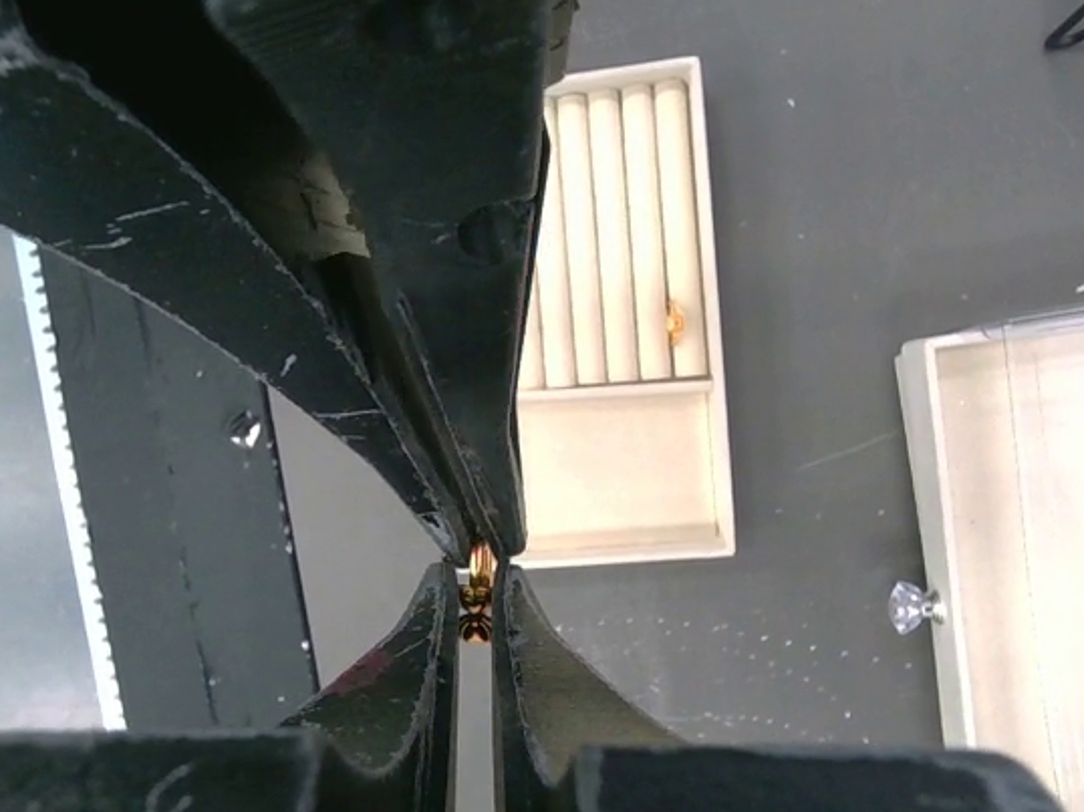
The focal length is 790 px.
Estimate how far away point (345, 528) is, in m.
0.420
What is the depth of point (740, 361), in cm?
38.6
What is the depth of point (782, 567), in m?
0.389
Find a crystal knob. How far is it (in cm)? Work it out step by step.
Location: (903, 607)
Edges: (889, 608), (943, 608)
Span in pixels = 943 - 889 = 54 px
Actual span ≈ 2.1 cm
Distance = focal length × actual span / span in pixels = 790 × 2.1 / 54 = 30.7 cm
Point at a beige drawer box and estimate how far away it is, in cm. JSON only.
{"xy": [1046, 591], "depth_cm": 33.7}
